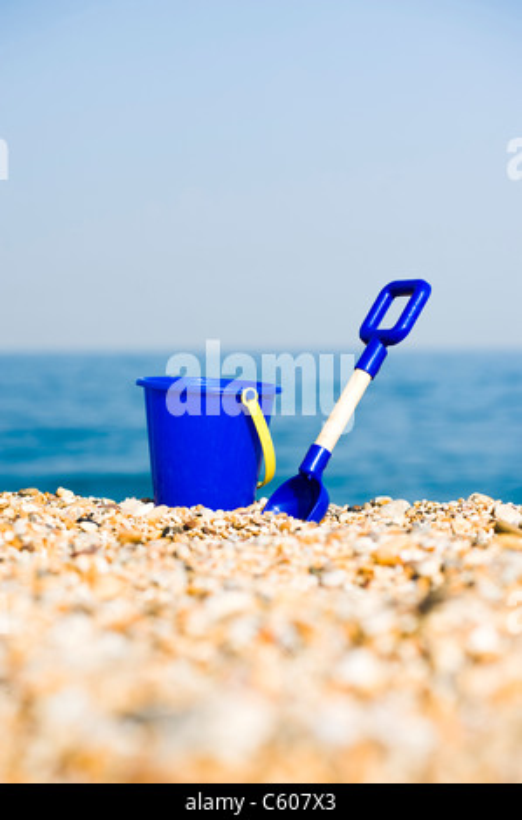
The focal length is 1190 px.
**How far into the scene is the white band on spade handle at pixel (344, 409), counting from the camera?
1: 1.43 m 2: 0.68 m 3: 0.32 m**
1: 1.43 m

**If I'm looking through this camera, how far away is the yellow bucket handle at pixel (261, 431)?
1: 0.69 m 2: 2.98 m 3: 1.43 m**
3: 1.43 m

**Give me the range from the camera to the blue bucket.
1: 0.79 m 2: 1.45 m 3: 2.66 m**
2: 1.45 m

